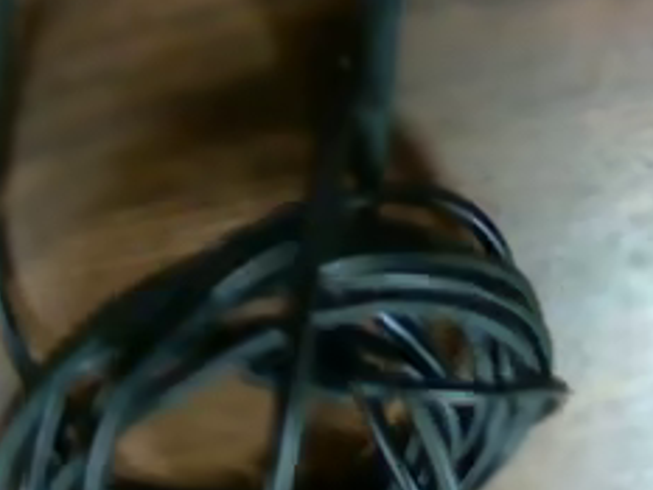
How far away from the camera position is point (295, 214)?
135 millimetres

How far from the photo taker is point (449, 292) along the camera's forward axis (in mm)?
135

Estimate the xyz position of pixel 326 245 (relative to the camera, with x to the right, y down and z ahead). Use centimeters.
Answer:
(0.0, 0.0, 13.1)

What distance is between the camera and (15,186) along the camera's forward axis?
5.48 inches

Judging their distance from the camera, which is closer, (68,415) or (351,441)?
(68,415)

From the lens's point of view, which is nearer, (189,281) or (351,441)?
(189,281)

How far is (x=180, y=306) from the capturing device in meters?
0.129

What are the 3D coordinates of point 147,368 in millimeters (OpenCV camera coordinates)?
(-26, 18, 130)

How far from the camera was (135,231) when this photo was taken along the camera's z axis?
14.7 centimetres

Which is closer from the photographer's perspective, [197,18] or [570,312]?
[197,18]

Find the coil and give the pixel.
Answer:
(270, 424)

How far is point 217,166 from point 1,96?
0.033 m

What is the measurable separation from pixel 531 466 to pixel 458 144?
0.079m

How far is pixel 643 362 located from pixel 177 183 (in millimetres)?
99

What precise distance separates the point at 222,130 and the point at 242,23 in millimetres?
16

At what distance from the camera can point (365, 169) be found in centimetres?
14.5

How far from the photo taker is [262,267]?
129 millimetres

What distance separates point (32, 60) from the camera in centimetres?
13.0
